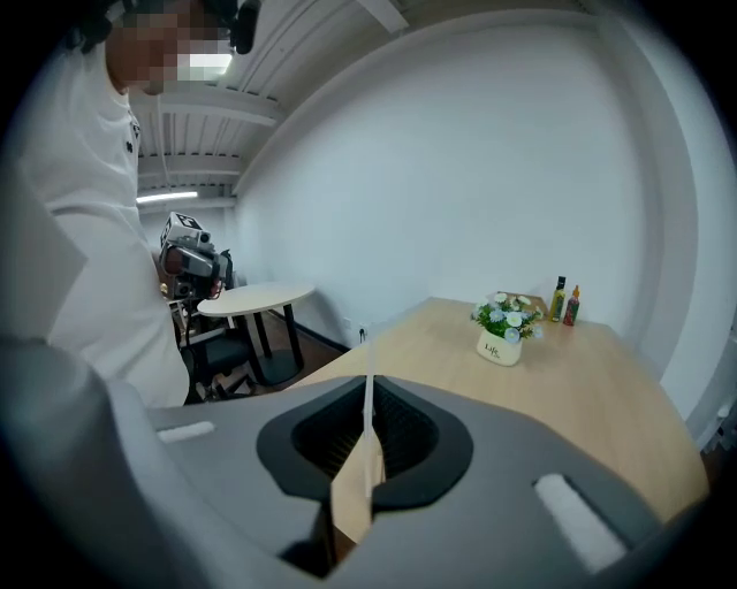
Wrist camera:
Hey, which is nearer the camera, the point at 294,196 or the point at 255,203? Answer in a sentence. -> Of the point at 294,196 and the point at 255,203, the lower depth value goes to the point at 294,196.
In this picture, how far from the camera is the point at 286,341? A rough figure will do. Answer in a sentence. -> The camera is separated from the point at 286,341 by 205 centimetres.
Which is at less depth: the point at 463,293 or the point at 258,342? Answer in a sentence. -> In the depth comparison of the point at 463,293 and the point at 258,342, the closer one is the point at 463,293.
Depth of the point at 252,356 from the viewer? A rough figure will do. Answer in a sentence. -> Along the camera's viewing axis, the point at 252,356 is 121 centimetres out.
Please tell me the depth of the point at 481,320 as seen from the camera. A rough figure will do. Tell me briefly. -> The scene depth at the point at 481,320 is 45 centimetres.
